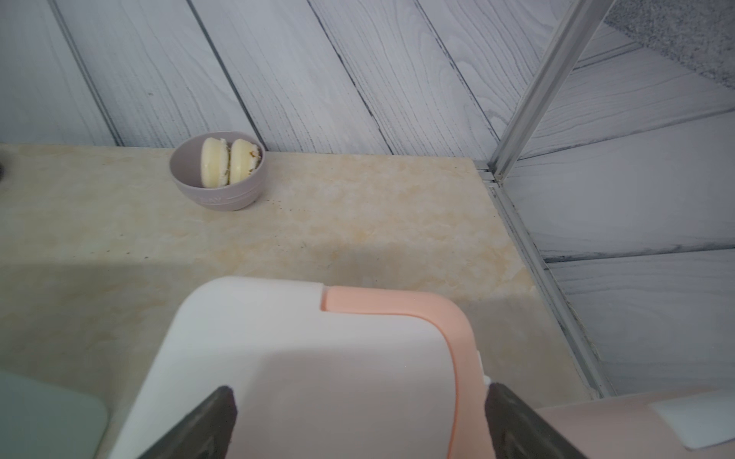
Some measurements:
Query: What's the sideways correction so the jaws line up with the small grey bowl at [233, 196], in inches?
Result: left by 6.4
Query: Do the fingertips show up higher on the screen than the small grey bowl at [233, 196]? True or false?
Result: false
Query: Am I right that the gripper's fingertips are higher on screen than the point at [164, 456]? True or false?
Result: true
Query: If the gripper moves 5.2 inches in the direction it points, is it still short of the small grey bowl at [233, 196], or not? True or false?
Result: true
